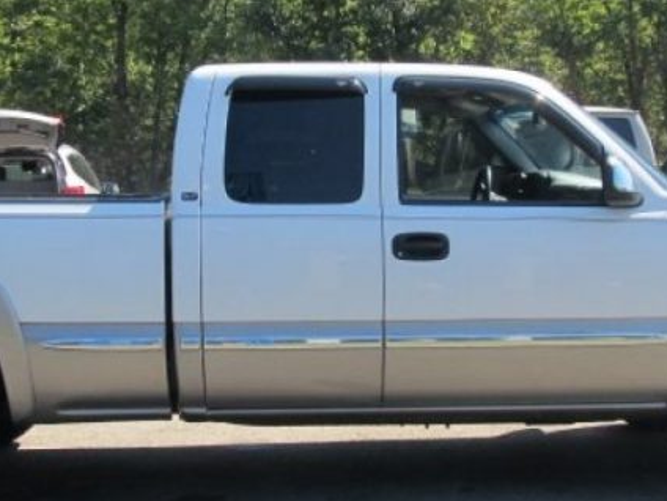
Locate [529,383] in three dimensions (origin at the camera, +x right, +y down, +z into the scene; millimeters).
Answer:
(868, 590, 5350)

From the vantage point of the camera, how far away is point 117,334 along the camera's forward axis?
16.6 feet

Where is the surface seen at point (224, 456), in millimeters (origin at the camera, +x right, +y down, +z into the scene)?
(-614, 1146, 6646)

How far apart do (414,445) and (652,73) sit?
22.7m

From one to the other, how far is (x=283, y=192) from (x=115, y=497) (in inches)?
71.6

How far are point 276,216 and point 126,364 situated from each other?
0.91 meters

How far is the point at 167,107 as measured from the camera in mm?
26768

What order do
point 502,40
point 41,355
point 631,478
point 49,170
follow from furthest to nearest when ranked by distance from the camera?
point 502,40 → point 49,170 → point 631,478 → point 41,355

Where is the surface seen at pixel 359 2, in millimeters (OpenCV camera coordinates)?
(535, -5180, 24687)

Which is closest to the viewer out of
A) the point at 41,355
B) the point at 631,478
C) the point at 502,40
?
the point at 41,355

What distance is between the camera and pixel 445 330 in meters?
5.21

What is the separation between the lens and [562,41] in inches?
1068

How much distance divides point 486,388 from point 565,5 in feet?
76.6

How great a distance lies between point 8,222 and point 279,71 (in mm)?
1379

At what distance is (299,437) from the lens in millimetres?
7136

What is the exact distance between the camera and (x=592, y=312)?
17.3 feet

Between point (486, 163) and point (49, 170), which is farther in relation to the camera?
point (49, 170)

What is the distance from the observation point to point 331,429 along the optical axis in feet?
24.3

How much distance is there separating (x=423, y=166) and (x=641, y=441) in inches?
103

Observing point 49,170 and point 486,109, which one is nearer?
point 486,109

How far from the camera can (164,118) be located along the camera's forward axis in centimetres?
2676

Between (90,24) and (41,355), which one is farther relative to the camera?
(90,24)

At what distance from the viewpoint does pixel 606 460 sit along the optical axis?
6.61 m
